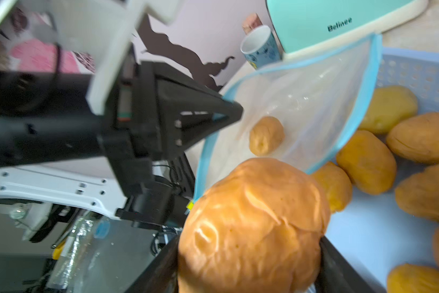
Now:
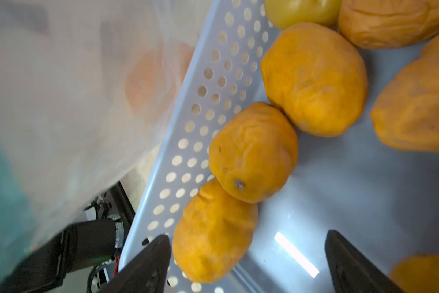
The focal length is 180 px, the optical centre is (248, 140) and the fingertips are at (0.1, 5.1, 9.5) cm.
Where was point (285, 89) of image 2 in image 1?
[352, 162]
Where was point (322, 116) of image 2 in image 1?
[370, 182]
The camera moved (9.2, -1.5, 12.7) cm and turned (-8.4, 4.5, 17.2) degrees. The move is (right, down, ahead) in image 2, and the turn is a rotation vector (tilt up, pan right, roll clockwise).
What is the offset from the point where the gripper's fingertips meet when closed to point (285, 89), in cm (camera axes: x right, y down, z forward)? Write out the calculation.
Same point in image 1: (352, 162)
Lens distortion: small
Corrected for the turn = (352, 162) rotated by (8.4, -4.5, -17.2) degrees = (332, 107)
Shift in x = 332 − 285 = 47 px
Pixels from centre = 332 − 248 = 84 px
Depth = (focal length × move right − pixels from centre × move ahead) ÷ shift = (180 × 9.2 − 84 × 12.7) ÷ 47 = (1656 − 1066.8) ÷ 47 = 589.2 ÷ 47 = 12.5 cm
Right of the camera ≈ 2.6 cm
Down from the camera ≈ -3.3 cm
From the fingertips = (right, down, depth) − fingertips = (2.6, -3.3, 12.5) − (0.1, 5.1, 9.5) = (2.5, -8.4, 3.0) cm
Would closing now pinch that exact spot? no
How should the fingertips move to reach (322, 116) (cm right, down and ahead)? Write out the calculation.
Same point in image 1: (370, 182)
Lens distortion: small
Corrected for the turn = (370, 182) rotated by (8.4, -4.5, -17.2) degrees = (352, 120)
Shift in x = 352 − 322 = 30 px
Pixels from centre = 352 − 248 = 104 px
Depth = (focal length × move right − pixels from centre × move ahead) ÷ shift = (180 × 9.2 − 104 × 12.7) ÷ 30 = (1656 − 1320.8) ÷ 30 = 335.2 ÷ 30 = 11.2 cm
Right of the camera = (x − centre x) × depth ÷ focal length = (322 − 248) × 11.2 ÷ 180 = 4.6 cm
Down from the camera = (y − centre y) × depth ÷ focal length = (116 − 140) × 11.2 ÷ 180 = -1.5 cm
From the fingertips = (right, down, depth) − fingertips = (4.6, -1.5, 11.2) − (0.1, 5.1, 9.5) = (4.5, -6.6, 1.7) cm
Would closing now pinch that exact spot? no
